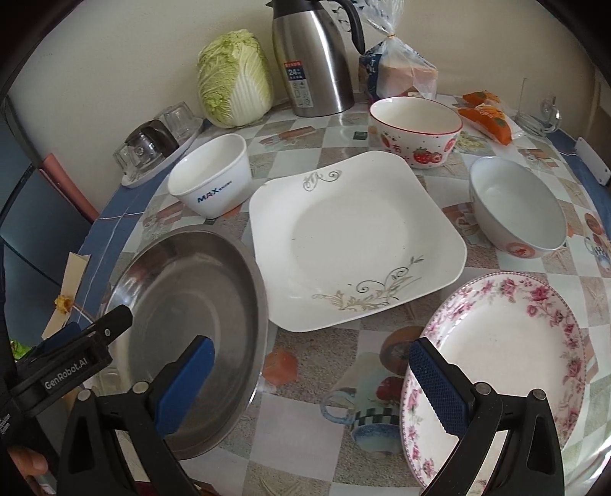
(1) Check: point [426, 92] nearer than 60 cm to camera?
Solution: yes
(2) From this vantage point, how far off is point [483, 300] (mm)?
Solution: 143 mm
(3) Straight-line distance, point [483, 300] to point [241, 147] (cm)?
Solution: 29.7 cm
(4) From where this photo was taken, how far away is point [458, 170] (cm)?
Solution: 23.0 cm
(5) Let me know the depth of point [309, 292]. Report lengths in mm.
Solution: 184 mm
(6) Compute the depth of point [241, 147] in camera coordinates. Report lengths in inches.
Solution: 9.8 in
